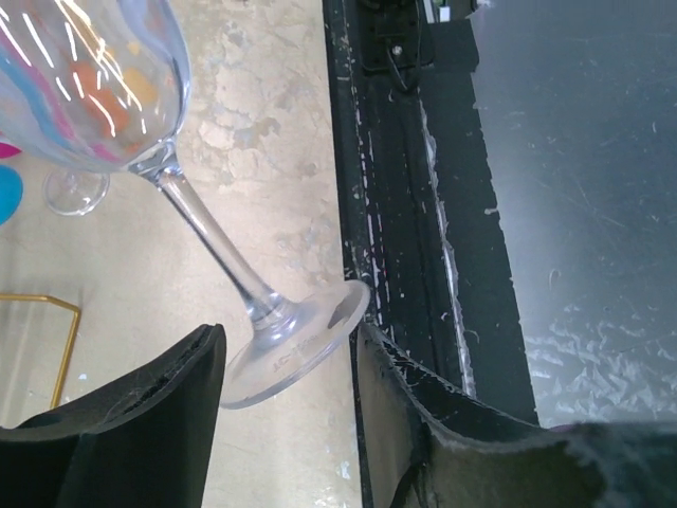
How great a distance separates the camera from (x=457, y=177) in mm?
406

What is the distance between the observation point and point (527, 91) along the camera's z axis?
0.432 m

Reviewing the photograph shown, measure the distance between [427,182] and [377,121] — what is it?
80mm

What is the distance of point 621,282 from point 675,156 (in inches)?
5.05

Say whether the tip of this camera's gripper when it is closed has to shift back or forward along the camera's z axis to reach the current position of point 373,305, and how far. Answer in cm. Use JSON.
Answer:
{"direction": "forward", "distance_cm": 23.4}

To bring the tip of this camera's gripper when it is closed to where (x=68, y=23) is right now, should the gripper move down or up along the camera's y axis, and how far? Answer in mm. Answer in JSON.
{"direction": "up", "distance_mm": 91}

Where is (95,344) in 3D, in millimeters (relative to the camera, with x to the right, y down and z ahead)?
(-212, 79, 383)

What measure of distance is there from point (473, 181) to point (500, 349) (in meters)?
0.145

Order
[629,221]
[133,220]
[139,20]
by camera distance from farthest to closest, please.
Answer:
[133,220], [629,221], [139,20]

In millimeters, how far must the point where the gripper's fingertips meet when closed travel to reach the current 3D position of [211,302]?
261

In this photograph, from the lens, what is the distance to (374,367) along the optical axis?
0.109m

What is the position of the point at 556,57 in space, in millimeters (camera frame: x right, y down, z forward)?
(207, -186, 442)

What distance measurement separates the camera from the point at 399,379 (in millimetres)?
96

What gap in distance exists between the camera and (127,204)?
0.426 meters

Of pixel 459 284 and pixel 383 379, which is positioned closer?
pixel 383 379

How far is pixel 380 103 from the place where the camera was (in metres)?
0.442

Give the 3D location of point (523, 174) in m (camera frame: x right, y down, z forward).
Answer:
(0.160, -0.069, 0.404)

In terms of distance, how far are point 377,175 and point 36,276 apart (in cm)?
33.1

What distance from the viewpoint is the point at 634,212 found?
1.273 ft

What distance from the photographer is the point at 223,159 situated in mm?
436

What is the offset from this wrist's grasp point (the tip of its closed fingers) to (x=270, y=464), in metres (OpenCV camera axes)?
(-0.037, 0.135, 0.198)

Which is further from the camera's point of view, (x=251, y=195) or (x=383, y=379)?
(x=251, y=195)

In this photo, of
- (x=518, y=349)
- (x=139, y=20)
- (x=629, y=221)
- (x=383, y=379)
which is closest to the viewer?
(x=383, y=379)

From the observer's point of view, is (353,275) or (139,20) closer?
(139,20)

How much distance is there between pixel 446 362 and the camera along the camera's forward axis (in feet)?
1.177

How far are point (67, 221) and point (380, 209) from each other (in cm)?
30.0

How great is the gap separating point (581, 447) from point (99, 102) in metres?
0.147
